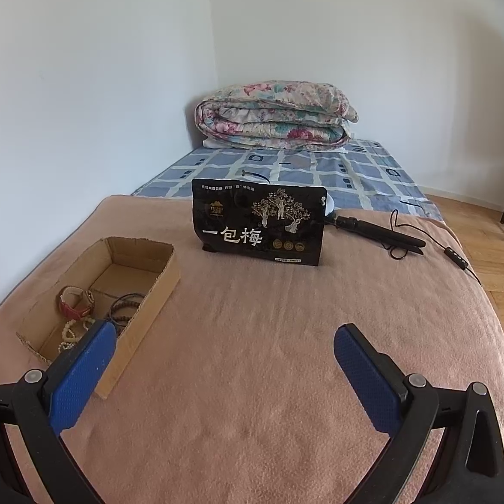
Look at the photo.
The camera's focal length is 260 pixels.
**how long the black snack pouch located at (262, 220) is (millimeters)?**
235 mm

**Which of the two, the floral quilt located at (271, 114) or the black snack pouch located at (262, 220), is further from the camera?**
The floral quilt

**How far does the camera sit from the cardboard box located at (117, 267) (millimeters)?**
485 mm

